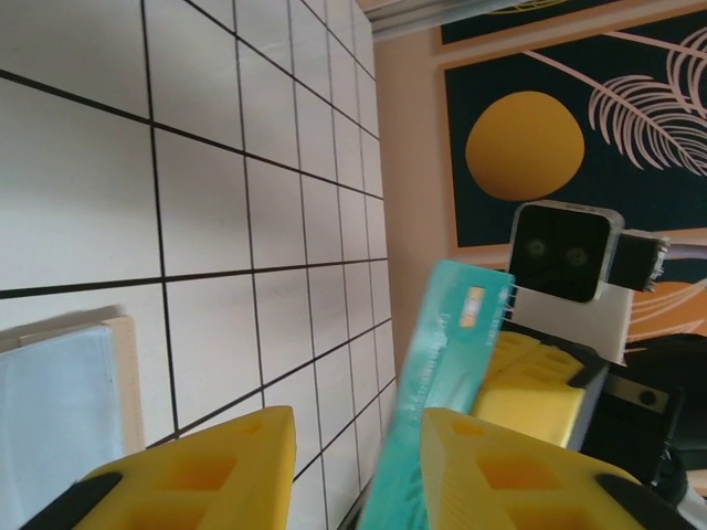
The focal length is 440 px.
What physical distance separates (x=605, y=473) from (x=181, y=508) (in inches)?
2.38

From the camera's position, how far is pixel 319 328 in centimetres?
48.1

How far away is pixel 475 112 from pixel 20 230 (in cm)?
69.0

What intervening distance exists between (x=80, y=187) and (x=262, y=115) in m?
0.205

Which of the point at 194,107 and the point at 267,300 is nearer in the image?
the point at 194,107

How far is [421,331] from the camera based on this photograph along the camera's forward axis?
0.417ft

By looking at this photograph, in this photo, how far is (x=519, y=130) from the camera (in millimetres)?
710

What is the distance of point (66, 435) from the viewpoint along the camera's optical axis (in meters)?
0.205

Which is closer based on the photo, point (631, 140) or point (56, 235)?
point (56, 235)

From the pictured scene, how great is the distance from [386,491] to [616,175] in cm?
69.9

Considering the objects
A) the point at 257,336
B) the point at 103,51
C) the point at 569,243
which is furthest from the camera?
the point at 257,336

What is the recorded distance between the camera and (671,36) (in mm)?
636

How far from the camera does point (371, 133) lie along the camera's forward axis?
0.694 meters

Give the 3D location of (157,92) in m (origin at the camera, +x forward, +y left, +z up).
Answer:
(0.281, 0.126, 0.114)

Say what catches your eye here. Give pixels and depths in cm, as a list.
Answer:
- card holder [66, 398]: 20.6 cm

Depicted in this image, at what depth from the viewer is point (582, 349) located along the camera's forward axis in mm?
180

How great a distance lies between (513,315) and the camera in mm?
208

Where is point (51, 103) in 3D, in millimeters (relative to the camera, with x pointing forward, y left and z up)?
(216, 150, 82)
